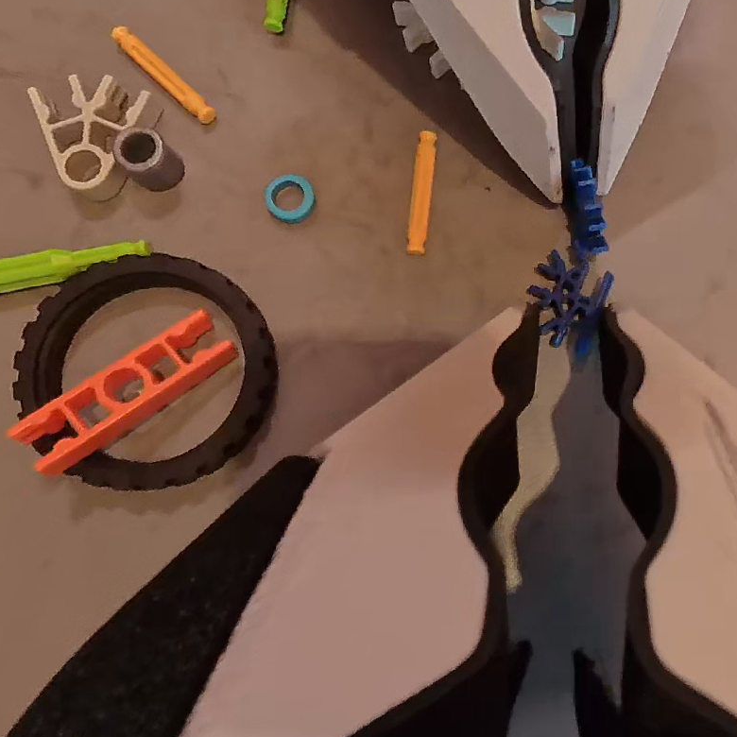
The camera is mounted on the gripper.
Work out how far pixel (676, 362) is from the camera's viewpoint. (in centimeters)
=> 10.7 cm.
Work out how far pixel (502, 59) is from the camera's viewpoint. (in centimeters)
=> 12.8 cm.
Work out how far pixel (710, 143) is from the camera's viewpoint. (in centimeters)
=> 15.1 cm.
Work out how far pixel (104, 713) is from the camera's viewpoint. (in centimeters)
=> 7.4 cm.
